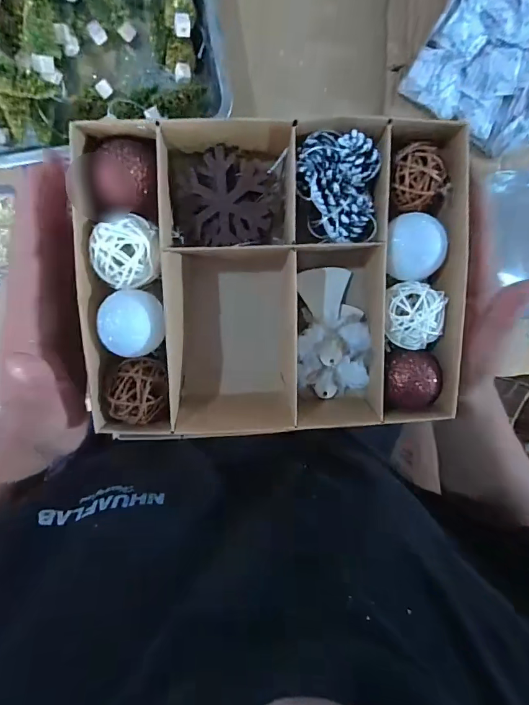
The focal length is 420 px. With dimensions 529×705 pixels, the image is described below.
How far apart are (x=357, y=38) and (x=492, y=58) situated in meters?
0.161

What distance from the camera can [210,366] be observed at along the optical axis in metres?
0.269

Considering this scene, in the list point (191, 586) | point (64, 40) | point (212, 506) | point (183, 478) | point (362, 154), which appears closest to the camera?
point (191, 586)

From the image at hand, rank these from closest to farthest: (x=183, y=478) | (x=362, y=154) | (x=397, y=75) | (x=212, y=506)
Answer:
(x=362, y=154), (x=212, y=506), (x=183, y=478), (x=397, y=75)

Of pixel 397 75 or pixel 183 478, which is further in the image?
pixel 397 75

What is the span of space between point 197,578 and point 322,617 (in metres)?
0.062

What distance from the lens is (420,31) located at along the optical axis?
19.56 inches

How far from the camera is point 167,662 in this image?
7.03 inches

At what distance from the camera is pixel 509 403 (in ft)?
2.309

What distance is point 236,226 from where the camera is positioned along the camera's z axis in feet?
0.810

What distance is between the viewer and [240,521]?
24.8 cm

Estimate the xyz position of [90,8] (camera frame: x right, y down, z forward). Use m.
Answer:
(-0.190, -0.375, 0.448)

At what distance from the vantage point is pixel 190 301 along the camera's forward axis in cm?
25.9

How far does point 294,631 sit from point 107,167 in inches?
9.79

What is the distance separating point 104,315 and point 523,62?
0.561 metres

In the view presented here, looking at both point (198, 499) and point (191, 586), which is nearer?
point (191, 586)

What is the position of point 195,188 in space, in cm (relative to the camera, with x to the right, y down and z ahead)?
(-3.9, -9.2, 23.4)

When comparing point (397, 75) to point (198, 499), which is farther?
point (397, 75)

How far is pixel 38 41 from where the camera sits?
41.0 centimetres

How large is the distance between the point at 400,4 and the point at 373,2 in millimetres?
34

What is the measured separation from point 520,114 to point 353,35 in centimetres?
22.4

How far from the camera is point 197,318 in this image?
0.263m

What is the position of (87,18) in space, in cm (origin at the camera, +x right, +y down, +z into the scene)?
(-19.5, -36.7, 45.3)
